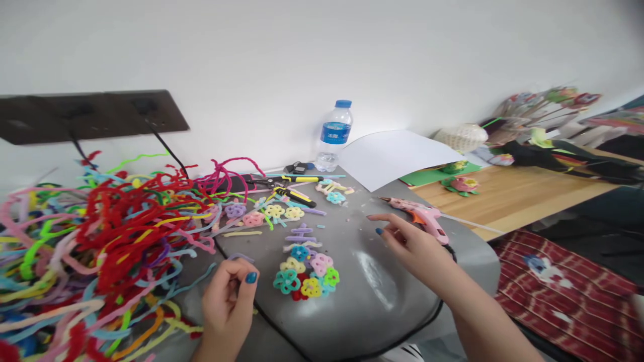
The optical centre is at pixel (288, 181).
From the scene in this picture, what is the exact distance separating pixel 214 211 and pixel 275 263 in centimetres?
17.6

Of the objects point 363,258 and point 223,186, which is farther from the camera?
point 223,186

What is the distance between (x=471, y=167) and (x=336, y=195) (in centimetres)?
48.3

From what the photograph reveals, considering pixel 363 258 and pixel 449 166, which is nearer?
pixel 363 258

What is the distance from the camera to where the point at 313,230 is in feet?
1.003

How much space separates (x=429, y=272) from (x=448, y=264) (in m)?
0.025

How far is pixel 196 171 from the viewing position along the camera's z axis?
1.353ft

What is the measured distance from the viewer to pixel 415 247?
8.11 inches

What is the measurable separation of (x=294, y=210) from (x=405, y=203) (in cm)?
23.8

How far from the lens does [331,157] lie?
0.467 meters

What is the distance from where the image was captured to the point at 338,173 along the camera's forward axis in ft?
1.487

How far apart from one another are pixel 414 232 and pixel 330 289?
16.3 cm

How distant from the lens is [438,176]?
1.506 ft

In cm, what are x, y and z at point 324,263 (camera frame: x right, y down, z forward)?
(5.6, 17.1, 24.7)

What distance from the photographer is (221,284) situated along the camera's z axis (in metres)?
0.176

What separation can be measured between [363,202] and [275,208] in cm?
20.2

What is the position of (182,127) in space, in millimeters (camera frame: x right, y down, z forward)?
(-199, -138, 298)

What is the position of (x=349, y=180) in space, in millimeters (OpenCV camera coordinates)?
(166, -4, 423)

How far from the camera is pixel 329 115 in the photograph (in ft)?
1.166

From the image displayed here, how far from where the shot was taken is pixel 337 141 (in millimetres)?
365
